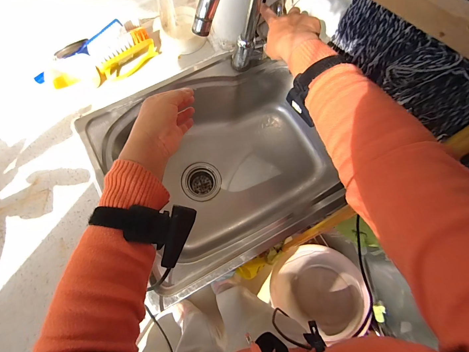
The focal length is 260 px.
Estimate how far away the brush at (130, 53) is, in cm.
58.2
